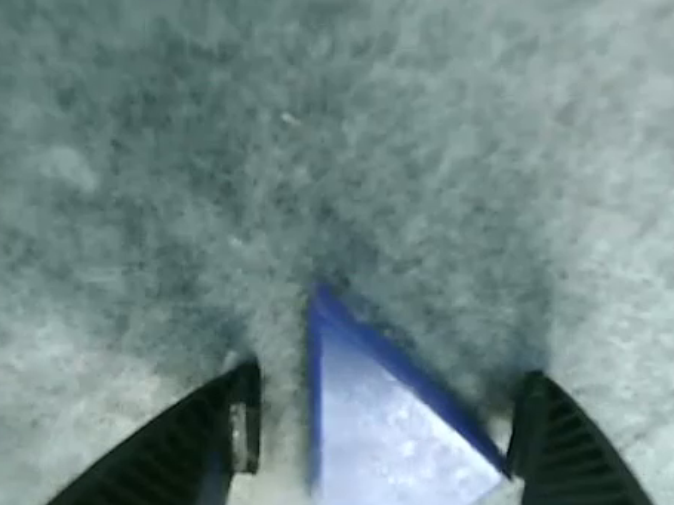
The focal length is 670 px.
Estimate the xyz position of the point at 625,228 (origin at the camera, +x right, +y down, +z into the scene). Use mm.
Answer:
(46, -4, 109)

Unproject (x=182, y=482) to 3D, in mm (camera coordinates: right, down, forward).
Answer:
(-22, 32, 92)

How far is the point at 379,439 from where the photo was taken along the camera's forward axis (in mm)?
109

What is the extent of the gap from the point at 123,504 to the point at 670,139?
0.311 ft

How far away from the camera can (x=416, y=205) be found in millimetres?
106

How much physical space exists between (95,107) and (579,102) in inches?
2.85

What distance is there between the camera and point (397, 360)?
11.2 cm

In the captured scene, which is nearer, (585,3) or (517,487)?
(585,3)

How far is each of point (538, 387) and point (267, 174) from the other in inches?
2.27

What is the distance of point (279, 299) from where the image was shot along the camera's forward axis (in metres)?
0.111

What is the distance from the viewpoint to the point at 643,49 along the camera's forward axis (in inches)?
3.93

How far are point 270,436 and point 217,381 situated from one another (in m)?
0.016

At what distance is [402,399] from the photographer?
0.106 meters

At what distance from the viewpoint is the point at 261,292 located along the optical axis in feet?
0.364

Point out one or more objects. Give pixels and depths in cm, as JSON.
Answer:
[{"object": "dark blue triangle", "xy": [384, 470], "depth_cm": 11.1}]

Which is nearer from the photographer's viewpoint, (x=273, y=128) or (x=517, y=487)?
(x=273, y=128)

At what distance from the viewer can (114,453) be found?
9.4 centimetres
